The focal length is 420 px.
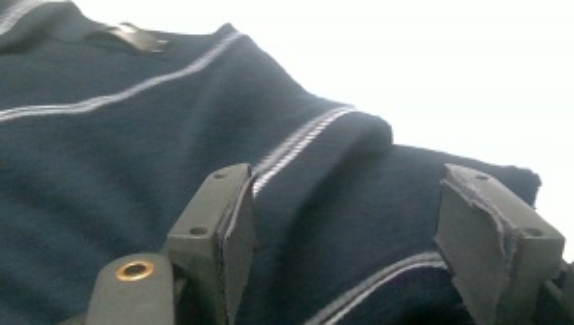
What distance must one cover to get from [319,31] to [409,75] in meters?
0.075

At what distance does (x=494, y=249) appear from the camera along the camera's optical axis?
79 millimetres

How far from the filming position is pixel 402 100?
0.708ft

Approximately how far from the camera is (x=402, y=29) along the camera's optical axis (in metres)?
0.269

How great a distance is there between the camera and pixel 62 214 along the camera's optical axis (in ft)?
0.578

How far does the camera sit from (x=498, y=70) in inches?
8.95

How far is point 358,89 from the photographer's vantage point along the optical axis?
0.226 meters

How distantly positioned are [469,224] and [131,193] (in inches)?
5.51

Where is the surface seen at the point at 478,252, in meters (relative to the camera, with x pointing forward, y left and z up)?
(0.085, -0.041, -0.019)

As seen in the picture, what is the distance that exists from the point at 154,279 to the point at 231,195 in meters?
0.029

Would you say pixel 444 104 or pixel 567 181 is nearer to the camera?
pixel 567 181

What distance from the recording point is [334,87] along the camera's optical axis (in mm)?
230

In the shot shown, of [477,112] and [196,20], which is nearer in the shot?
[477,112]

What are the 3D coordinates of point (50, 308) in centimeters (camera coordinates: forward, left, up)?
(14.3, 8.0, -4.9)

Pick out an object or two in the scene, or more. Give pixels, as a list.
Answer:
- sleeve cloth (358, 243)

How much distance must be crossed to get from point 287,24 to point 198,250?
0.239 m

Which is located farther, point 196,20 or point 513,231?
point 196,20

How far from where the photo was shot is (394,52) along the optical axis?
250 mm
